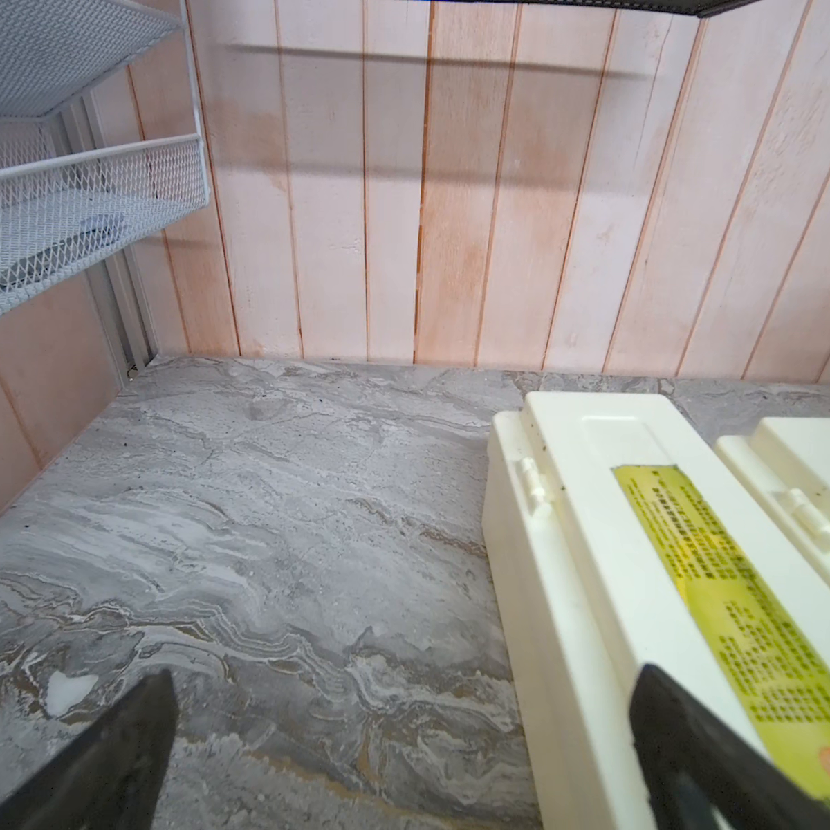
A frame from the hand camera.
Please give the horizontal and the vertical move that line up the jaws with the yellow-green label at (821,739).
Move 0.103 m to the right and 0.027 m down to align with the yellow-green label at (821,739).
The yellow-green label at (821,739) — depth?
That's 0.114 m.
